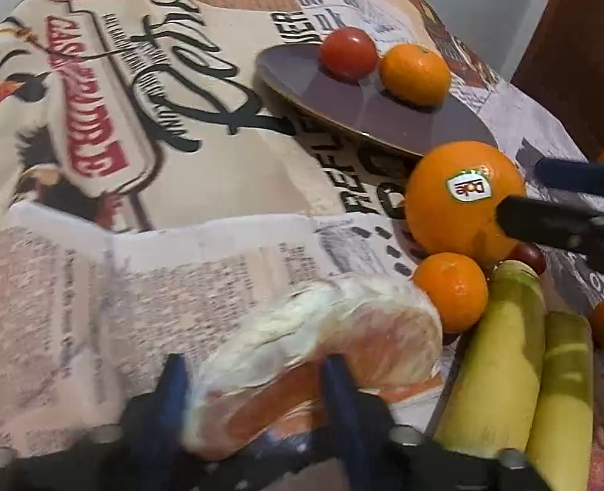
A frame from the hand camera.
The distance between the lens and pixel x=229, y=439 is 106 mm.
Given pixel x=34, y=341 and pixel x=27, y=79, the farther one from the lens is pixel x=27, y=79.
The distance from pixel x=565, y=357 to pixel x=34, y=341 is 215 mm.
